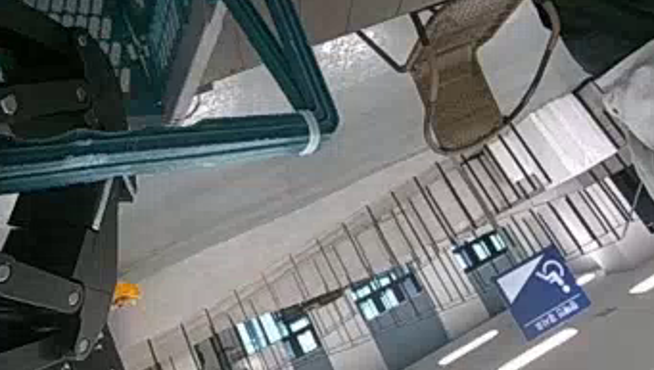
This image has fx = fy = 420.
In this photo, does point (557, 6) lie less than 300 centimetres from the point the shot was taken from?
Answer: Yes
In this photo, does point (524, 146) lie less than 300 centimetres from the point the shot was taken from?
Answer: No
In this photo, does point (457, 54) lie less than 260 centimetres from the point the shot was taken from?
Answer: Yes
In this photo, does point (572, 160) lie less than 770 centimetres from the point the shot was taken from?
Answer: Yes
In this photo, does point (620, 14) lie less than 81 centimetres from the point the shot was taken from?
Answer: No
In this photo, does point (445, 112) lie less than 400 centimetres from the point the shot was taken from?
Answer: Yes
